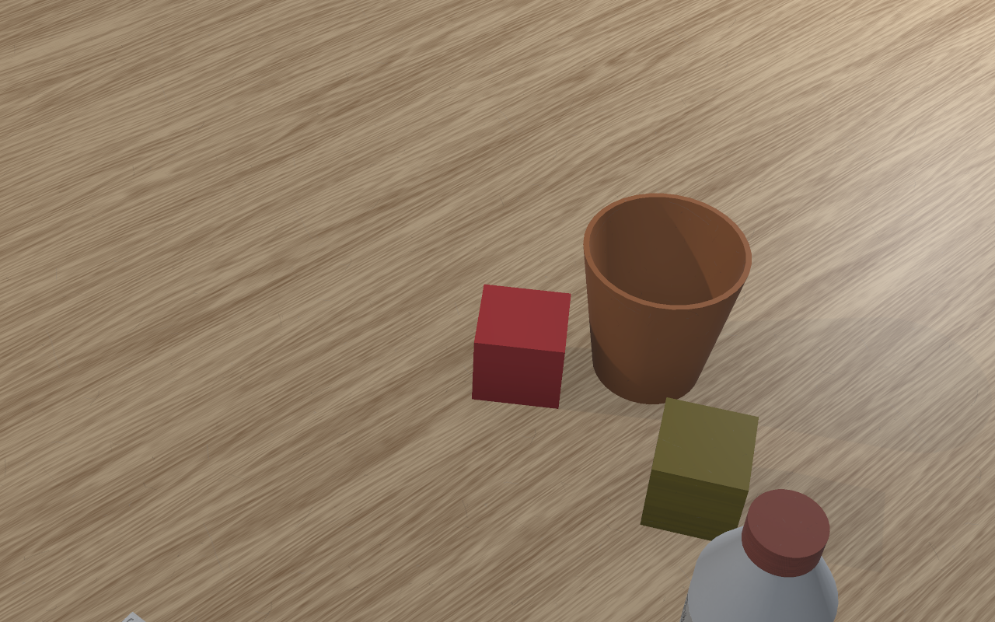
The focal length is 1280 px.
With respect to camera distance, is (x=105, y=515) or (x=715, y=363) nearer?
(x=105, y=515)

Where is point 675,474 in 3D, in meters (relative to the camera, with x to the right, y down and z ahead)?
(0.084, 0.077, 0.602)

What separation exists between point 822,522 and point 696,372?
221 millimetres

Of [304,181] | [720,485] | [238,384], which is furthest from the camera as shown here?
[304,181]

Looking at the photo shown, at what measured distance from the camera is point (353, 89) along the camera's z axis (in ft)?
2.873

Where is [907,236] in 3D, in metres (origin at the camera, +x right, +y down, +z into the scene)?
(0.255, -0.046, 0.794)

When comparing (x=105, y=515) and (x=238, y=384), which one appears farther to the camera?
(x=238, y=384)

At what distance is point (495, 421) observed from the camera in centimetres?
67.9

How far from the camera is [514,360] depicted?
0.663 m

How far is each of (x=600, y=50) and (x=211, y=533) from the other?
469mm

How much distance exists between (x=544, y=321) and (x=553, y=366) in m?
0.024

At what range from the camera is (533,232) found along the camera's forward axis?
0.783m

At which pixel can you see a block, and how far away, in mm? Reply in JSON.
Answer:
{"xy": [520, 346], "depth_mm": 656}

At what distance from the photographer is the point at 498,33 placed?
3.045 feet

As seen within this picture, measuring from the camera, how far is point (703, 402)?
0.694 metres

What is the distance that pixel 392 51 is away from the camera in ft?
2.978

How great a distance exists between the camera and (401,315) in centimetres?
73.0

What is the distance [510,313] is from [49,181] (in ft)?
1.064

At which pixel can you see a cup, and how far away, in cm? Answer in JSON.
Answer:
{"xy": [660, 270], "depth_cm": 70.5}
